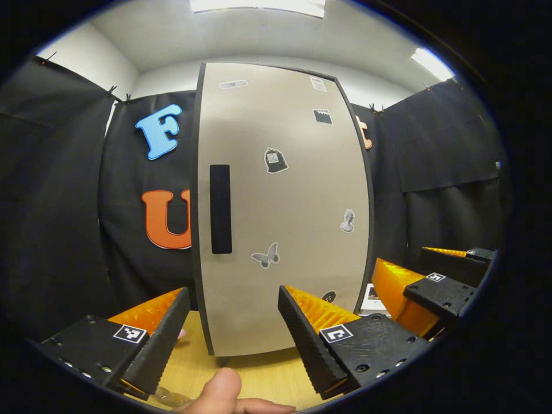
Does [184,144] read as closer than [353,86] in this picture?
Yes

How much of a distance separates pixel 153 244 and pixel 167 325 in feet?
2.589

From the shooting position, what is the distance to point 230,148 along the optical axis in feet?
0.992

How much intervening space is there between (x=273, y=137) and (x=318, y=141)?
0.322 ft

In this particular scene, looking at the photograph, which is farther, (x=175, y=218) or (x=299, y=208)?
(x=175, y=218)

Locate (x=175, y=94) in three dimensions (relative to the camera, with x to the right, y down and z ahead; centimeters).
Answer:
(-58.3, -82.4, 82.8)

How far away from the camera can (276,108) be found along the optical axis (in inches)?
13.32

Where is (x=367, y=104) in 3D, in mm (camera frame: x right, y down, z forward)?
(757, -869, 1080)

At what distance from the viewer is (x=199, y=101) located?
288 mm

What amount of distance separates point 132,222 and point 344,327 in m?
0.926

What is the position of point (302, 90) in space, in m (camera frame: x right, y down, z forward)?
(0.083, -0.321, 0.367)

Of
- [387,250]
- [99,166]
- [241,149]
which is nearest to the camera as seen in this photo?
[241,149]

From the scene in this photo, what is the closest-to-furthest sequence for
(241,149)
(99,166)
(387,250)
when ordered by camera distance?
(241,149), (99,166), (387,250)

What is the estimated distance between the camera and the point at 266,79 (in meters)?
0.340

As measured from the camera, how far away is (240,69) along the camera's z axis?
0.324 meters

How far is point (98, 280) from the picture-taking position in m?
0.525

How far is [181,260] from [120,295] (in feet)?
1.617

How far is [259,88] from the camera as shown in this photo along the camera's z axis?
33.1cm

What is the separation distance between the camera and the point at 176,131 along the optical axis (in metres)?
0.794

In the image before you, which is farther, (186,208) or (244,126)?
(186,208)

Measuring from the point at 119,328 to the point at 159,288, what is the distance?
85.4cm

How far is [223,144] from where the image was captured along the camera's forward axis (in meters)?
0.299

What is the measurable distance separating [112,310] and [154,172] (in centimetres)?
93.8
